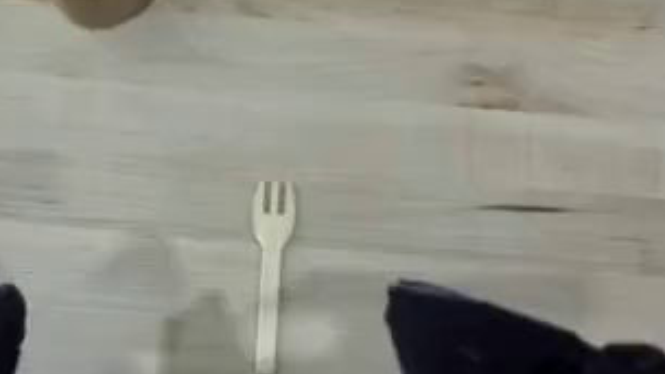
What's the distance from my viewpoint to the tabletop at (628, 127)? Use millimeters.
512 mm
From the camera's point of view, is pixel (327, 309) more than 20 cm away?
Yes
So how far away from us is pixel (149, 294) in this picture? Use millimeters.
459 mm
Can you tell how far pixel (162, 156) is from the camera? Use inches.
18.6 in
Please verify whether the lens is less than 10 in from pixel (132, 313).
No
